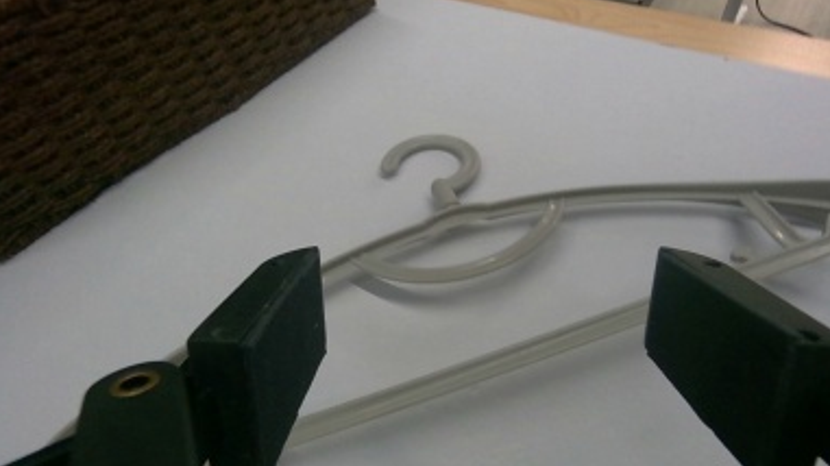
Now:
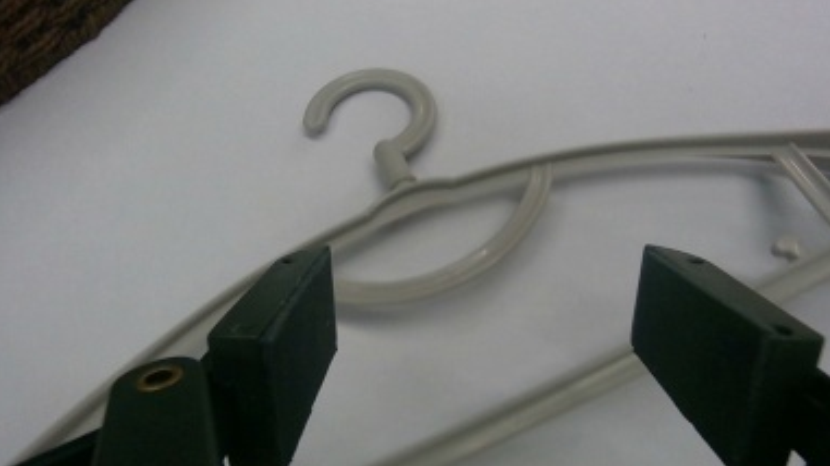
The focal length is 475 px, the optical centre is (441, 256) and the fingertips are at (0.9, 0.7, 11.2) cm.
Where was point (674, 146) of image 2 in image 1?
[660, 191]
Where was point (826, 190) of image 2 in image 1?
[779, 222]
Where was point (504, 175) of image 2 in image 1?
[528, 204]
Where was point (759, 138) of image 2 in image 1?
[729, 186]
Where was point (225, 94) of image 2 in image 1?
[324, 148]
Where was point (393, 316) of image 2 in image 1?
[433, 300]
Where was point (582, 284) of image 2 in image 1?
[583, 286]
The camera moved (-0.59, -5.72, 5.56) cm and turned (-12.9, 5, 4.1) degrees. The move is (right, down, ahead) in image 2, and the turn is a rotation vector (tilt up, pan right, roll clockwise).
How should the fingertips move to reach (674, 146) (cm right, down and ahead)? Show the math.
Match in image 1: (660, 191)
Lens distortion: small
Corrected for the turn = (660, 191) rotated by (12.9, -5, -4.1) degrees = (614, 66)
Parallax in y = 66 - 146 = -80 px
Pixels from centre = 66 - 256 = -190 px
Depth = (focal length × move down - pixels from centre × move ahead) / parallax = (475 × (-5.72) - (-190) × 5.56) / (-80) = (-2717 - (-1056.4)) / (-80) = -1660.6 / (-80) = 20.8 cm
Right of the camera = (x - centre x) × depth / focal length = (674 - 441) × 20.8 / 475 = 10.2 cm
Down from the camera = (y - centre y) × depth / focal length = (146 - 256) × 20.8 / 475 = -4.8 cm
From the fingertips = (right, down, depth) - fingertips = (10.2, -4.8, 20.8) - (0.9, 0.7, 11.2) = (9.3, -5.5, 9.6) cm
If I closed now, would that point be between the fingertips? no
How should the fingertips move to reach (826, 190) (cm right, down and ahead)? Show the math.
Match in image 1: (779, 222)
Lens distortion: small
Corrected for the turn = (779, 222) rotated by (12.9, -5, -4.1) degrees = (727, 93)
Parallax in x = 727 - 826 = -99 px
Pixels from centre = 727 - 441 = 286 px
Depth = (focal length × move right - pixels from centre × move ahead) / parallax = (475 × (-0.59) - 286 × 5.56) / (-99) = (-280.25 - 1590.16) / (-99) = -1870.41 / (-99) = 18.9 cm
Right of the camera ≈ 15.5 cm
Down from the camera ≈ -2.7 cm
From the fingertips = (right, down, depth) - fingertips = (15.5, -2.7, 18.9) - (0.9, 0.7, 11.2) = (14.6, -3.4, 7.7) cm
If I closed now, would that point be between the fingertips? no
